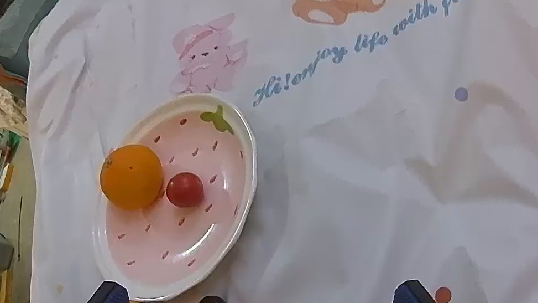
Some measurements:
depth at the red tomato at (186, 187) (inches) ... 11.2
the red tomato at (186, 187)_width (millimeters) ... 33
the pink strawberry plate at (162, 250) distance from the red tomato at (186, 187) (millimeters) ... 65
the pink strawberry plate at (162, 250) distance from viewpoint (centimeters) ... 30.0
